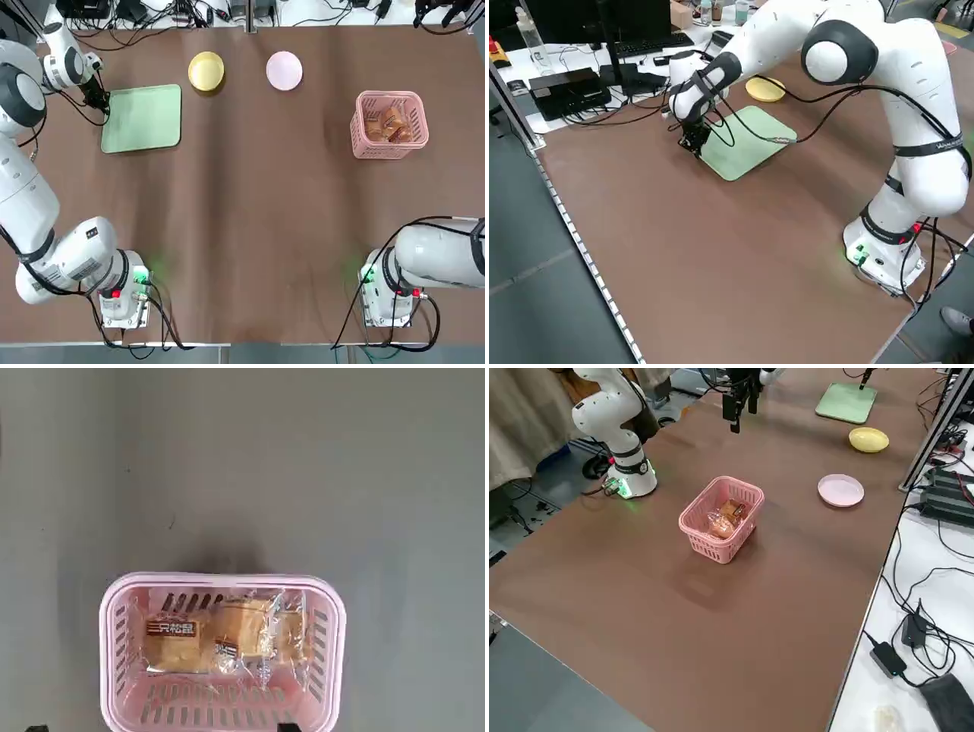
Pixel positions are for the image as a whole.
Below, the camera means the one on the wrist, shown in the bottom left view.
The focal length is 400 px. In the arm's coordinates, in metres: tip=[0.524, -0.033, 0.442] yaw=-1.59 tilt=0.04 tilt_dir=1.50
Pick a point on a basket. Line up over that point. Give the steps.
Basket: at (218, 725)
Spot straight below the gripper: (195, 592)
Offset right in the picture ≈ 0.032 m
Offset up in the picture ≈ -0.151 m
Picture right, in the arm's axes = (cos(yaw), sin(yaw)) = (cos(-1.59), sin(-1.59)) = (-0.019, -1.000)
Picture up, in the arm's axes = (-sin(yaw), cos(yaw)) = (1.000, -0.019)
Move = offset right · picture right + offset up · picture up = 0.032 · (-0.019, -1.000) + (-0.151) · (1.000, -0.019) = (-0.152, -0.029) m
Target = tip + move = (0.524, -0.033) + (-0.152, -0.029) = (0.372, -0.062) m
Length of the move = √((-0.152)² + (-0.029)²) = 0.155 m
Already lined up (within 0.02 m)? 0.155 ≥ 0.02, so no
